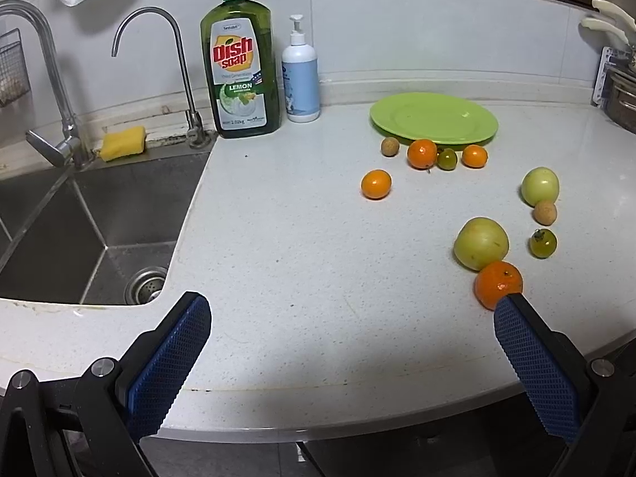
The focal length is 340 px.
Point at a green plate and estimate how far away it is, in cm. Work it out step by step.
Position in the image: (444, 119)
Edges: (370, 110), (498, 126)
Span in the image = √((498 - 370)² + (126 - 110)²) = 129 px
Real span ≈ 22.5 cm
Distance from the camera = focal length · real span / span in the image = 340 · 22.5 / 129 = 59.3 cm
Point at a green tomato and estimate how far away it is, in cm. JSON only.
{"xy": [540, 184], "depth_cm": 36.9}
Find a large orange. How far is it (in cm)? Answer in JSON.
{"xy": [497, 280], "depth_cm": 25.9}
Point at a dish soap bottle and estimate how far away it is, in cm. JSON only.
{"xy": [237, 30], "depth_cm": 45.0}
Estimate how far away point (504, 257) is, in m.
0.294
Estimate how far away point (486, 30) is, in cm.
62.9
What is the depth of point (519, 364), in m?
0.086
